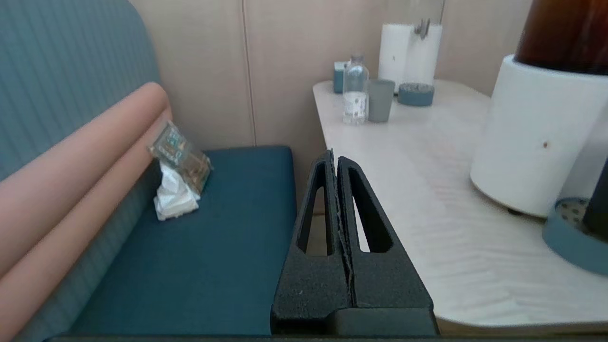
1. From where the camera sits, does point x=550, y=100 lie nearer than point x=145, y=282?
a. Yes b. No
a
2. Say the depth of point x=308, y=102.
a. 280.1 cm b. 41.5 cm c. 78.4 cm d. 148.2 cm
d
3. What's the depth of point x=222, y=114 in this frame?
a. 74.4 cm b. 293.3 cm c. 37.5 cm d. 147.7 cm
d
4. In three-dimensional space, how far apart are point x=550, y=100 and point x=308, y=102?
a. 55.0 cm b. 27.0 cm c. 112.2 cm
c
